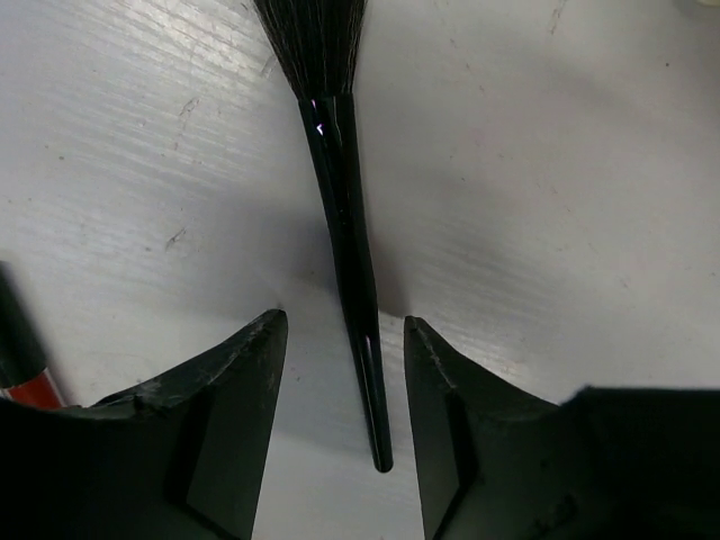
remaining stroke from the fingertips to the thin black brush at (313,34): 0.04 meters.
